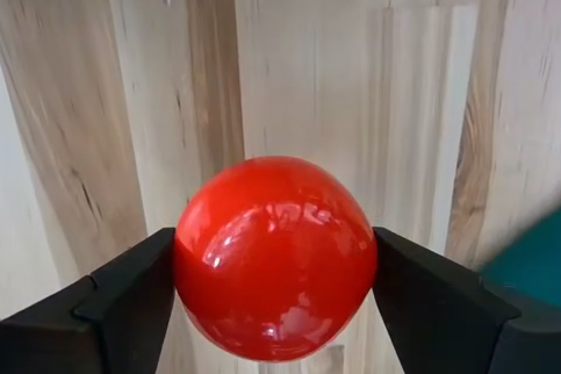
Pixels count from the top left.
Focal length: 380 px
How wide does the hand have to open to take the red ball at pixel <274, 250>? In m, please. Approximately 0.052 m.
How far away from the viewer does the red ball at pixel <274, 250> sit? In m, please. Approximately 0.088 m.
